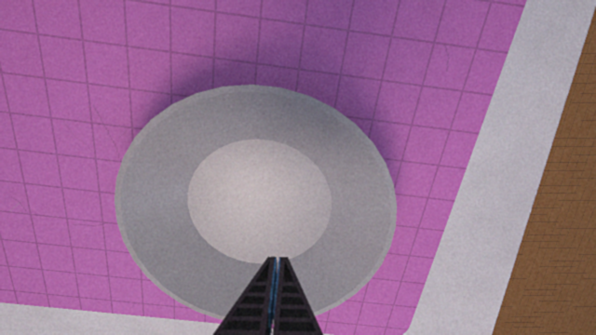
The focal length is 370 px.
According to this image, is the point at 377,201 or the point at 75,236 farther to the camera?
the point at 75,236

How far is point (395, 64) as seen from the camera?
17.7 centimetres

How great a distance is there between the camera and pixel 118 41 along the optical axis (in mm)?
173

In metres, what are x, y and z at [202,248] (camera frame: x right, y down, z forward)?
(-0.056, 0.047, 0.216)

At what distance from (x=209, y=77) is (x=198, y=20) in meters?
0.03

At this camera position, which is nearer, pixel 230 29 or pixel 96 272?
pixel 230 29

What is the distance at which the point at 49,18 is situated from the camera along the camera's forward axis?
0.554 feet

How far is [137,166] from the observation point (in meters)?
0.18

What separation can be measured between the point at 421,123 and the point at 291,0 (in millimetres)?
88

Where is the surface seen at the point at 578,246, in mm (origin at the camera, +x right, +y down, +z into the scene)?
(854, 239, 1127)

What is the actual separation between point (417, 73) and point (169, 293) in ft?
0.58

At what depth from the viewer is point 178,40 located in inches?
6.80

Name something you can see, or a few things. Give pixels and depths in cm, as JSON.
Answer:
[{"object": "plate", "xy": [254, 197], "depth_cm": 20.4}]

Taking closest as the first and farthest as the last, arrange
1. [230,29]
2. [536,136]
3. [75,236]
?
[230,29], [536,136], [75,236]

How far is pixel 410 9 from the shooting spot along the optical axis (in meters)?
0.17

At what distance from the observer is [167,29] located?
171 millimetres

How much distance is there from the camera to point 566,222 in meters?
1.09

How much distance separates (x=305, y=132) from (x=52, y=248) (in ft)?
0.56
